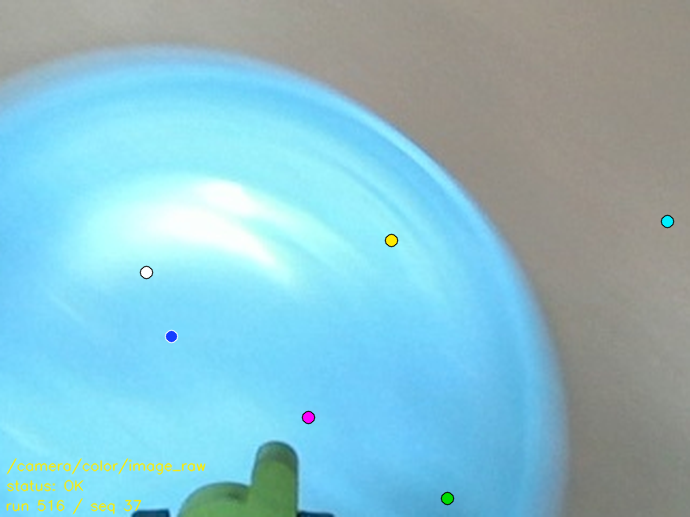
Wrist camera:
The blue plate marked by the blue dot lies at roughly 0.237 m from the camera.
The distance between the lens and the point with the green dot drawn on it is 0.239 m.
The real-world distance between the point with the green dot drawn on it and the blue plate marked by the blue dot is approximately 0.092 m.
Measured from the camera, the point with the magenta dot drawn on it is 0.240 m away.
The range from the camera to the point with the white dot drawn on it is 0.236 m.
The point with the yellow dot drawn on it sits 0.232 m from the camera.
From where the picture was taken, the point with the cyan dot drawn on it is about 0.242 m away.
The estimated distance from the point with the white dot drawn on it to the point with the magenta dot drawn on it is 0.063 m.
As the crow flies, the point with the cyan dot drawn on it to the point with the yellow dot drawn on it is 0.079 m.
